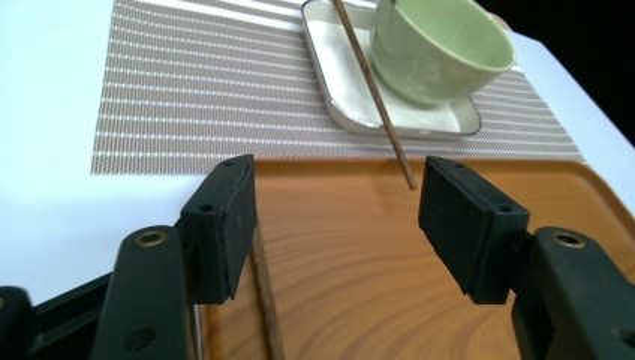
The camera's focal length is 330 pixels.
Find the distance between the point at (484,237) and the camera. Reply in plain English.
Measured from the camera, the point at (484,237) is 7.6 cm away.
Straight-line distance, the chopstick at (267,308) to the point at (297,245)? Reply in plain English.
Straight-line distance, the chopstick at (267,308) to the point at (297,245): 3.7 cm.
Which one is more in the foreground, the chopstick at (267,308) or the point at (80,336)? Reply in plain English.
When the chopstick at (267,308) and the point at (80,336) are compared by distance to the camera, the closer is the point at (80,336).
